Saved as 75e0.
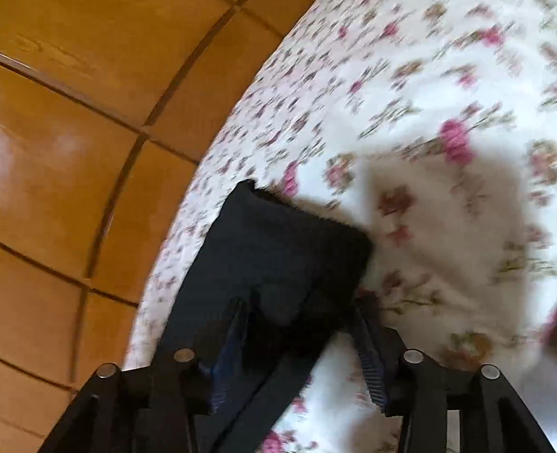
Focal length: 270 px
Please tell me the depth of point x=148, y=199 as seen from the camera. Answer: 55.9cm, roughly.
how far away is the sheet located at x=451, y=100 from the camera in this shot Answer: About 11.6cm from the camera.
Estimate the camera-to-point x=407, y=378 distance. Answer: I'd estimate 6.6cm.
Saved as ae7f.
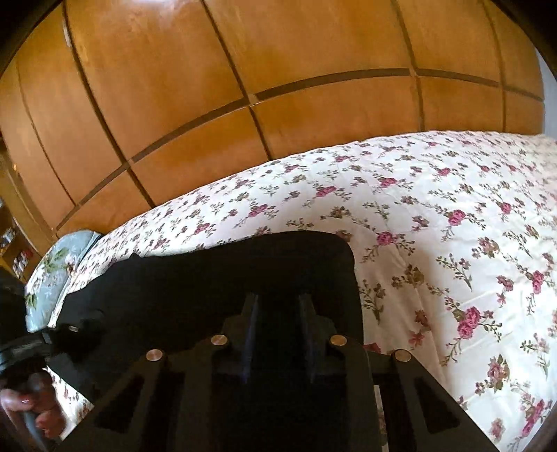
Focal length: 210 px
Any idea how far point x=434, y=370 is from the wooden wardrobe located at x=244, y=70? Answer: Approximately 53.1cm.
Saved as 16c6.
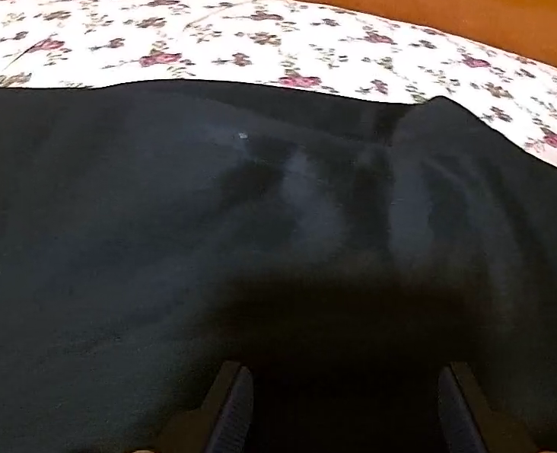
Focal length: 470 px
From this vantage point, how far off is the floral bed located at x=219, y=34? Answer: 34.6cm, roughly.
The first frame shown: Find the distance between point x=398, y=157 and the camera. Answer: Roughly 13.3cm from the viewpoint.
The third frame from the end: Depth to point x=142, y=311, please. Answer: I'd estimate 52.7cm.
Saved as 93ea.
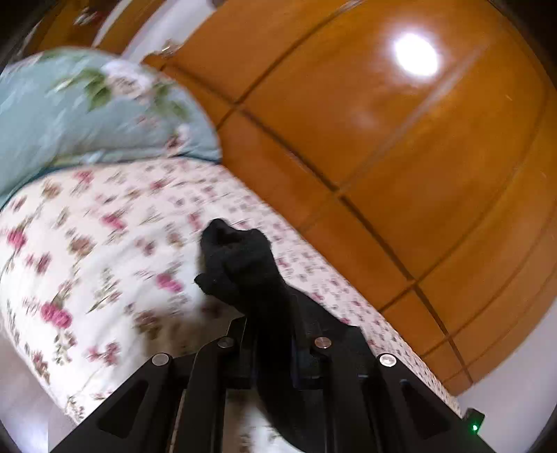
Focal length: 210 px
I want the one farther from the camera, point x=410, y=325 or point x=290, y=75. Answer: My answer is point x=410, y=325.
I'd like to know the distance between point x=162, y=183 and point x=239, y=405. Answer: They're about 31.5cm apart.
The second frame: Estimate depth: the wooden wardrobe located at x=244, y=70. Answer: The wooden wardrobe located at x=244, y=70 sits about 33.4cm away.
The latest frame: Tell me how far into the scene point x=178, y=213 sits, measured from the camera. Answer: It's 28.1cm away.
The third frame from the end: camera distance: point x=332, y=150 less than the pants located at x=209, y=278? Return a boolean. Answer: False
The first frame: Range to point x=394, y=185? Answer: 12.9cm.
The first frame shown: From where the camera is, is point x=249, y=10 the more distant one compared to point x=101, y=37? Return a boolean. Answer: True
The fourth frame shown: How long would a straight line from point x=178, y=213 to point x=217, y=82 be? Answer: My estimate is 50.2cm.
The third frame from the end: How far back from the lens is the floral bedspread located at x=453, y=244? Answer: Somewhere near 15.8cm.
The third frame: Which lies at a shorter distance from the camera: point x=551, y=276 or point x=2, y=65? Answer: Looks like point x=551, y=276.
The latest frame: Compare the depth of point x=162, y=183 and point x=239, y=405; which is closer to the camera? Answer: point x=239, y=405
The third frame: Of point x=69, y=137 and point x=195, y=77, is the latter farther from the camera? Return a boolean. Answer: True
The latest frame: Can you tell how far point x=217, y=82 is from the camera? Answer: 50.7cm.
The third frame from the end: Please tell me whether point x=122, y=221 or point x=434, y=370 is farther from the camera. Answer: Farther: point x=122, y=221
